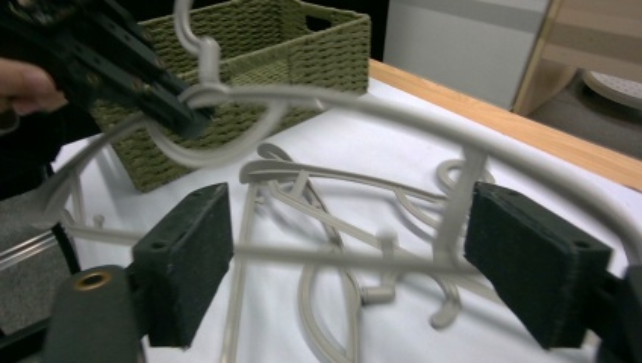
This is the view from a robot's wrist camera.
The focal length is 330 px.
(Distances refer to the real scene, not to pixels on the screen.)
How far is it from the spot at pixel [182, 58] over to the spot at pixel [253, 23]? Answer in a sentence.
In the real scene, the spot at pixel [182, 58] and the spot at pixel [253, 23] are separated by 154 millimeters, point to point.
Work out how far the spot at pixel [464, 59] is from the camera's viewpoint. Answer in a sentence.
Relative to the camera, the spot at pixel [464, 59] sits at a depth of 1487 millimeters.
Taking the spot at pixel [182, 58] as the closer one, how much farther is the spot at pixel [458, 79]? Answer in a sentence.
Seen from the camera, the spot at pixel [458, 79] lies further off than the spot at pixel [182, 58] by about 986 millimeters.
